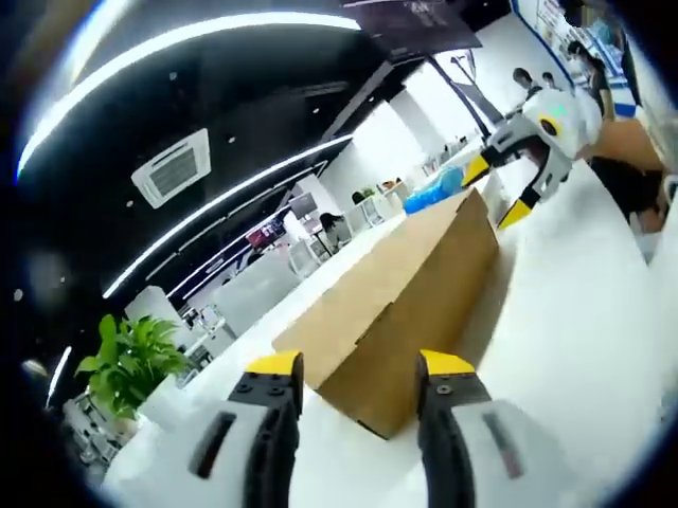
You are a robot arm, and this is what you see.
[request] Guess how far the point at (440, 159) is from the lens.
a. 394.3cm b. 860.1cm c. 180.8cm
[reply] a. 394.3cm
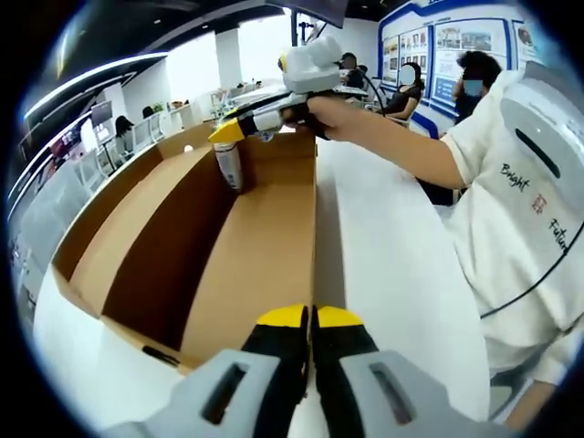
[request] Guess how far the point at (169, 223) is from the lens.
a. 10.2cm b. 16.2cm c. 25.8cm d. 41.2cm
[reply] b. 16.2cm
